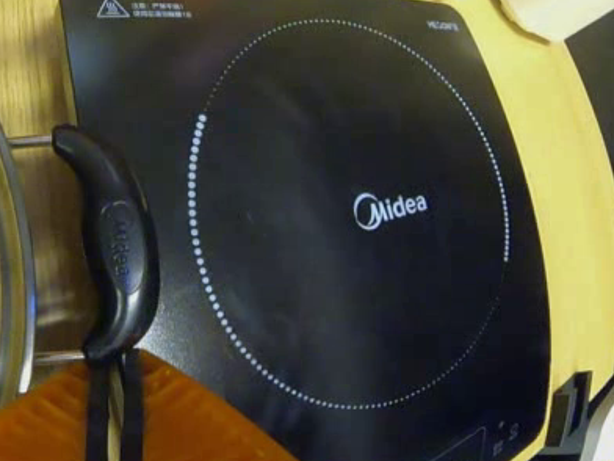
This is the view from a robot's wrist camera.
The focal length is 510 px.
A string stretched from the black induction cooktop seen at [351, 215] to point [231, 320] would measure 71 millimeters.
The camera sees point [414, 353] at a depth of 220 millimeters.
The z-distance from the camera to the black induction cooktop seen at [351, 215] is 211 millimeters.
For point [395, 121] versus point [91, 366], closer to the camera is point [91, 366].
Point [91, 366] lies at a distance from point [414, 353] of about 143 millimeters.
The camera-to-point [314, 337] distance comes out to 192 millimeters.
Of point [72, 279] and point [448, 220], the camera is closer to point [72, 279].
